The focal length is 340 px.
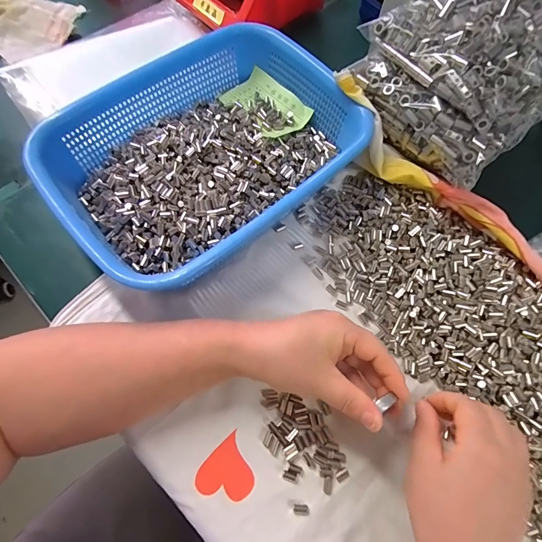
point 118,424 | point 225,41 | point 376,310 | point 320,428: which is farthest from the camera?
point 225,41

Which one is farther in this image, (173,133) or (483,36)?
(173,133)

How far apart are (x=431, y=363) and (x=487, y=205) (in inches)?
6.27

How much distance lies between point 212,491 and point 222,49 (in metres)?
0.424

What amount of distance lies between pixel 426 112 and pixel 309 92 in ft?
0.435

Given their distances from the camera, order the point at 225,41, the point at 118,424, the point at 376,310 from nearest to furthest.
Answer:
the point at 118,424 → the point at 376,310 → the point at 225,41

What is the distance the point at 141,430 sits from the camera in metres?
0.278

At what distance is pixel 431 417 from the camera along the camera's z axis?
10.37 inches

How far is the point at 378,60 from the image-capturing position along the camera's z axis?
0.322 m

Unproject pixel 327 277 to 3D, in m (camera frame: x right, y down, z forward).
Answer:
(0.056, 0.006, 0.342)

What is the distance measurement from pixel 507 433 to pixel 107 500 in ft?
1.287

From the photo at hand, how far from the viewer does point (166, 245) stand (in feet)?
1.022

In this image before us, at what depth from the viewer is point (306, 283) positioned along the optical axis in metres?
0.339

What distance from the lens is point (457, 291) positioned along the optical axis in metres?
0.322

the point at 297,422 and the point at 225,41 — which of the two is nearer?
the point at 297,422

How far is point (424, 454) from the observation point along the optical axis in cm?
24.5

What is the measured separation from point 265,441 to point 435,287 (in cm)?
20.7

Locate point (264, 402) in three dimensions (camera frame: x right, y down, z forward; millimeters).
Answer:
(-6, 112, 294)

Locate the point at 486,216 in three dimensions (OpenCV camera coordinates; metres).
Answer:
(0.209, -0.053, 0.333)

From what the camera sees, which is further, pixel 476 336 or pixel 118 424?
pixel 476 336

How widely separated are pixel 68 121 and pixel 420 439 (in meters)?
0.401

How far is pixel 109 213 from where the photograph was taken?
1.056 ft

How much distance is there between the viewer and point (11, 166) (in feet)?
1.263
